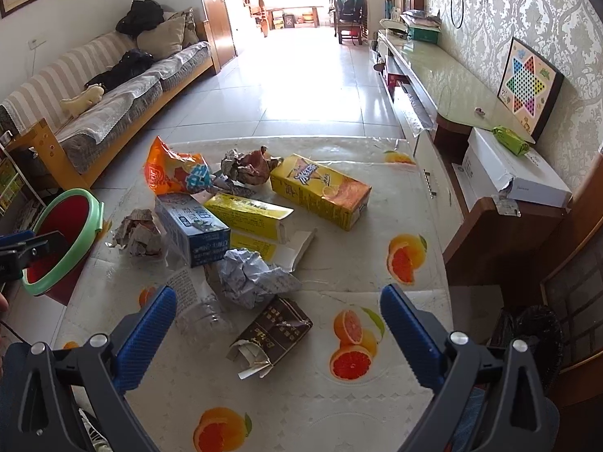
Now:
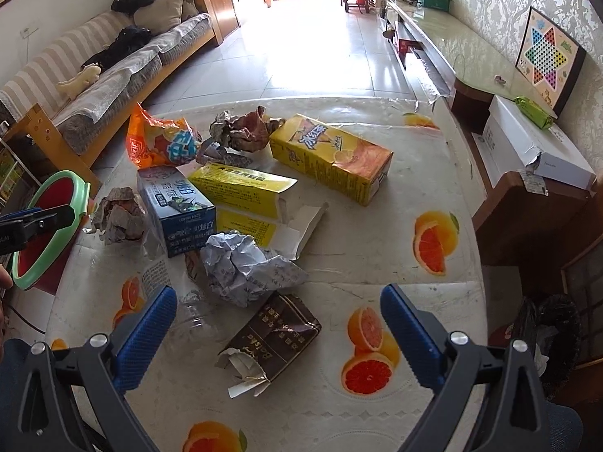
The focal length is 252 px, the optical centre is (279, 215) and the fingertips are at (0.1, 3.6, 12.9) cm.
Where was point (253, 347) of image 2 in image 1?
[259, 338]
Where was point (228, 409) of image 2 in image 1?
[235, 395]
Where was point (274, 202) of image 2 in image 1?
[275, 227]
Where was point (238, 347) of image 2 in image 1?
[247, 338]
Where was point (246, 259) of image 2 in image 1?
[255, 269]
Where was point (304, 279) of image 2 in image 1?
[298, 287]
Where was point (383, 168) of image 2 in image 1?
[363, 200]
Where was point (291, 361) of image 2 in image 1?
[289, 349]
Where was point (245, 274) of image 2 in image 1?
[254, 281]
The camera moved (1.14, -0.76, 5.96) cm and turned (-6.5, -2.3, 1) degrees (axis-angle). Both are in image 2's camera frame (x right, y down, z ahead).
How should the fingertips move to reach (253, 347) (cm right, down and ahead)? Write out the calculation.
Match in image 1: (259, 338)
Lens distortion: large, but it mostly cancels out here
With the camera's turn undone = (259, 338) rotated by (6.5, 2.3, -1) degrees = (272, 304)
Parallax in y = 304 - 347 = -43 px
Pixels from centre = 304 - 215 = 89 px
Depth = (focal length * move down - pixels from centre * move ahead) / parallax = (252 * (-0.76) - 89 * 5.96) / (-43) = (-191.52 - 530.44) / (-43) = -721.96 / (-43) = 16.8 cm
Right of the camera: about -1.9 cm
Down from the camera: about 9.9 cm
Offset = (right, down, depth) - fingertips = (-1.9, 9.9, 16.8) - (0.1, 3.6, 12.9) = (-2.0, 6.3, 3.9) cm
Would the fingertips close on that exact spot? no
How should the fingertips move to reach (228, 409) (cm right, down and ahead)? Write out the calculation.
Match in image 1: (235, 395)
Lens distortion: too large to triangulate
Depth: about 16.3 cm
Right of the camera: about -4.3 cm
Down from the camera: about 16.6 cm
Offset = (right, down, depth) - fingertips = (-4.3, 16.6, 16.3) - (0.1, 3.6, 12.9) = (-4.4, 13.0, 3.4) cm
Would the fingertips close on that exact spot? no
